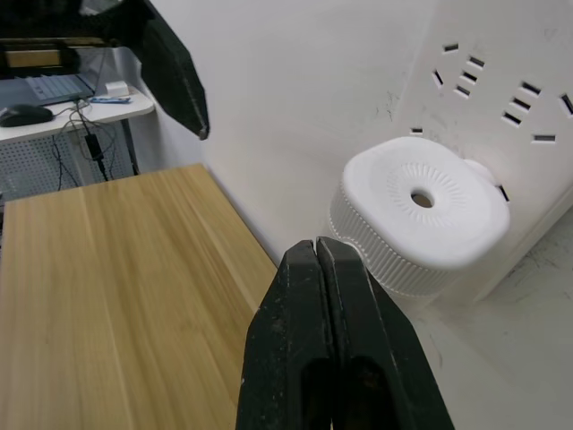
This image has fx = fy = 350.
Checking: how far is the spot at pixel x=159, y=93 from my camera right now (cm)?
16.3 centimetres
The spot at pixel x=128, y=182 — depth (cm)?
56.1 centimetres
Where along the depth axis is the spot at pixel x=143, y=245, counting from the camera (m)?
0.443 metres
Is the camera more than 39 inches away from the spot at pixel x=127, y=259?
Nope
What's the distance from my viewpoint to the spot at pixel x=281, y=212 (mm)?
453 millimetres
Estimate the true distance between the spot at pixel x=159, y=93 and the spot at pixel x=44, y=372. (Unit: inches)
11.2 inches
